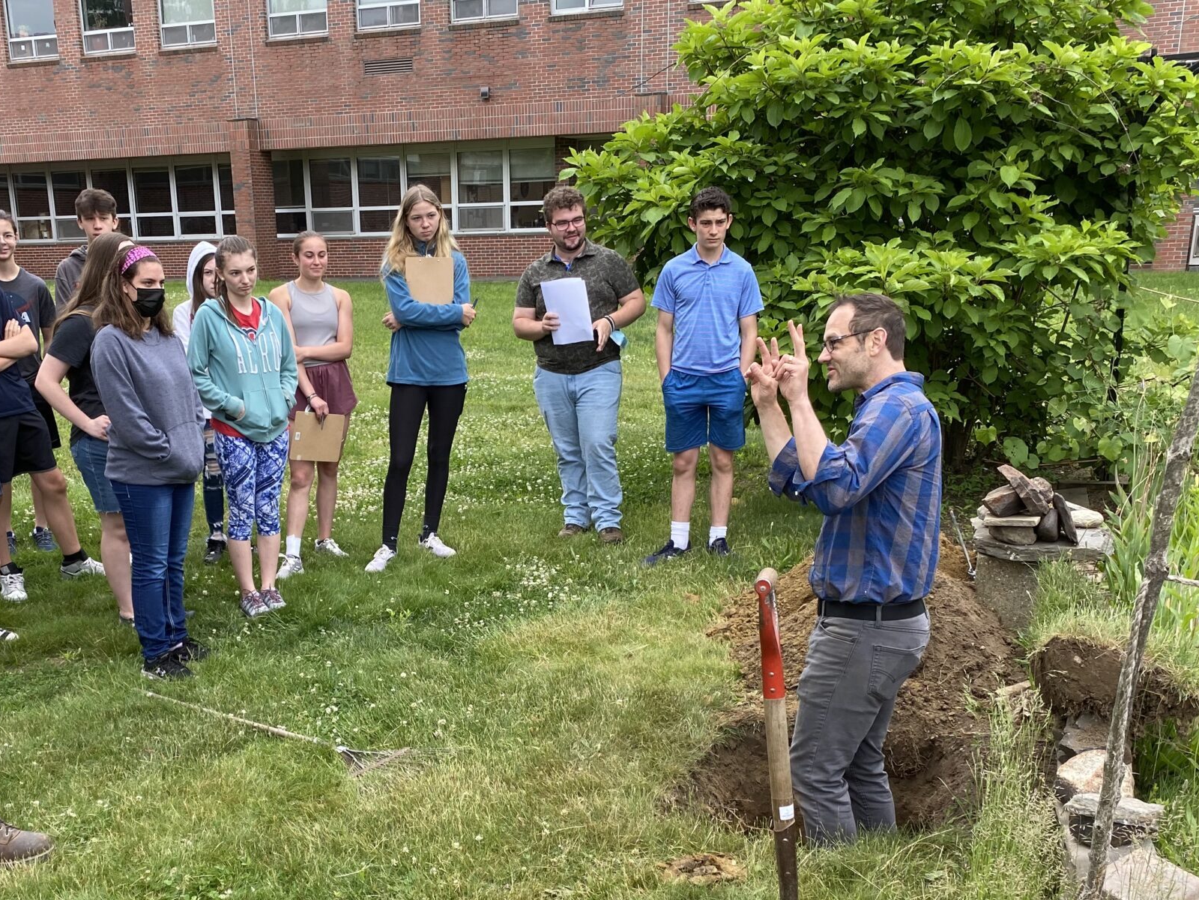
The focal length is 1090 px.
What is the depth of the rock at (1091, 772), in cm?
340.2
